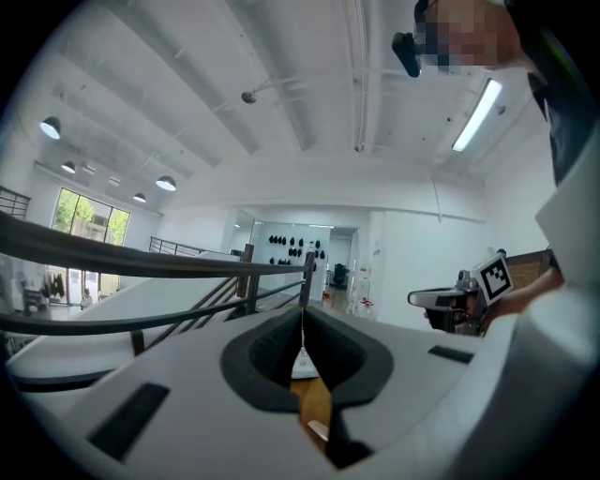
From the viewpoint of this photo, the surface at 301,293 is 2.13m away.
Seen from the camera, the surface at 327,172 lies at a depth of 2.58m.
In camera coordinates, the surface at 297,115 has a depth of 2.16m.
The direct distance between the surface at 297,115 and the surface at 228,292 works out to 3.61m.
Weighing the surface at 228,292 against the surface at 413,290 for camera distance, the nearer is the surface at 413,290.
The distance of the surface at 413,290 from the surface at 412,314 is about 0.39m.
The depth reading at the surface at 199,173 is 3.92m.
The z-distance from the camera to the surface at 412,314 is 1.68m.
